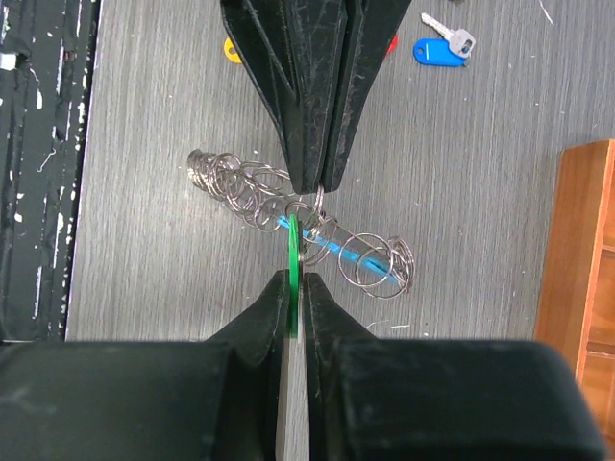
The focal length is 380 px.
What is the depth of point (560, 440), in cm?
2.9
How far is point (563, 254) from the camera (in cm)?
32.2
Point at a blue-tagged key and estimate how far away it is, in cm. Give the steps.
Position in the image: (432, 52)
Edges: (438, 65), (440, 40)
Apparent size = √((440 − 438)² + (65 − 40)²) = 25 px
Physical size ≈ 2.2 cm
Distance from the camera = focal length × physical size ÷ apparent size = 380 × 2.2 ÷ 25 = 33.4 cm
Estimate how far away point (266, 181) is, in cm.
30.0
